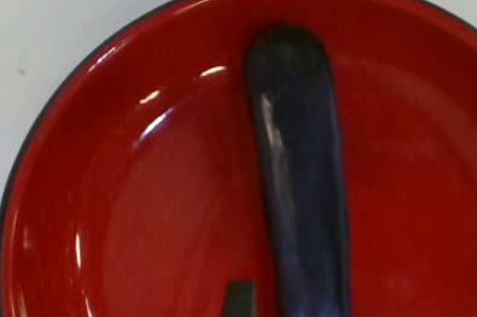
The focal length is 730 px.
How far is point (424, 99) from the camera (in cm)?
34.1
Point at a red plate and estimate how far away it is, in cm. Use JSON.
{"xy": [137, 246], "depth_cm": 32.4}
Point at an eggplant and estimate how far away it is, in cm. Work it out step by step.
Location: (303, 210)
Edge pixels: (266, 220), (347, 211)
Apparent span = √((347 − 266)² + (220 − 211)²) = 81 px
Real span ≈ 3.3 cm
Distance = focal length × real span / apparent span = 730 × 3.3 / 81 = 29.7 cm
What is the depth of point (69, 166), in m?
0.321
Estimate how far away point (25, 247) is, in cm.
30.1
